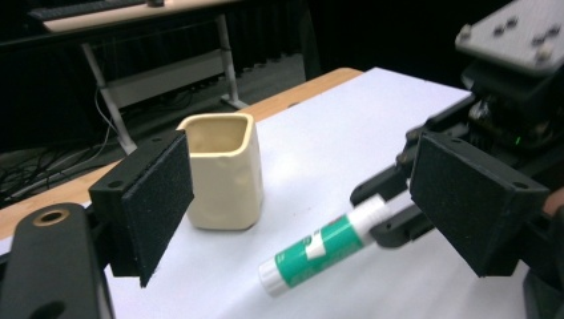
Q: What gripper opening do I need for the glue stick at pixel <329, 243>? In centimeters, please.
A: 2.2
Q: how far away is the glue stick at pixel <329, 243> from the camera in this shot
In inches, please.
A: 7.1
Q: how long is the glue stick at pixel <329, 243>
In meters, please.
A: 0.092
